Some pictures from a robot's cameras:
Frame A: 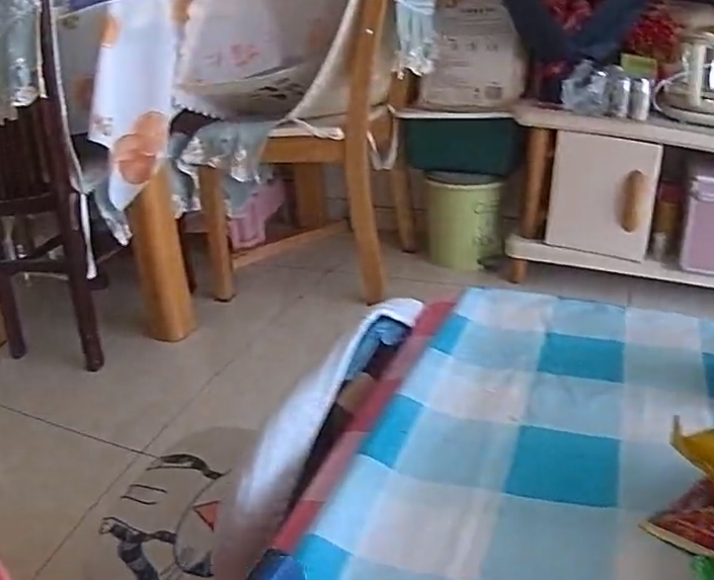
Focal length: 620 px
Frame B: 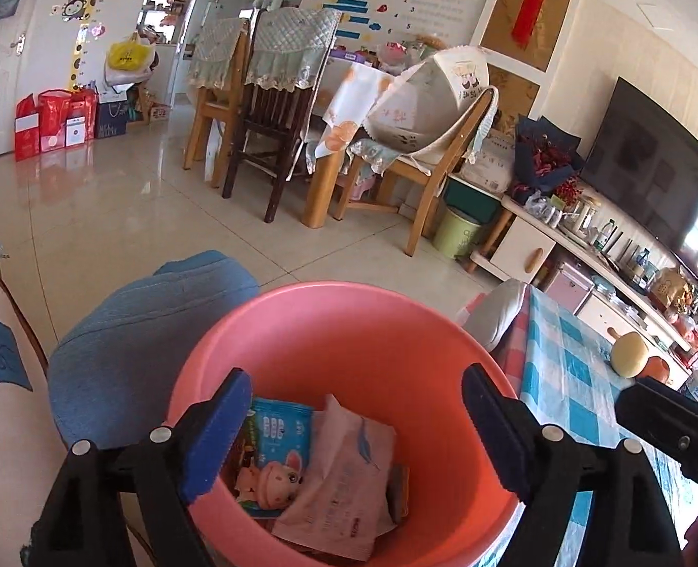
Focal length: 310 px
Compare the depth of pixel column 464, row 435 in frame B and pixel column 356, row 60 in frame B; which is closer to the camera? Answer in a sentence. Of pixel column 356, row 60 in frame B and pixel column 464, row 435 in frame B, the one nearer the lens is pixel column 464, row 435 in frame B.
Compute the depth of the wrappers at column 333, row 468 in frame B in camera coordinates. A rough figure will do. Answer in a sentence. The scene depth at the wrappers at column 333, row 468 in frame B is 22 cm.
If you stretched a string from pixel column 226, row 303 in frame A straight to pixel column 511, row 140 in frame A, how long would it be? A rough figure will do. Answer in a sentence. The actual distance between pixel column 226, row 303 in frame A and pixel column 511, row 140 in frame A is close to 81 cm.
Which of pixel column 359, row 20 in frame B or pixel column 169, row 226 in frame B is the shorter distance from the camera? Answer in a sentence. For pixel column 359, row 20 in frame B versus pixel column 169, row 226 in frame B, closer to the camera is pixel column 169, row 226 in frame B.
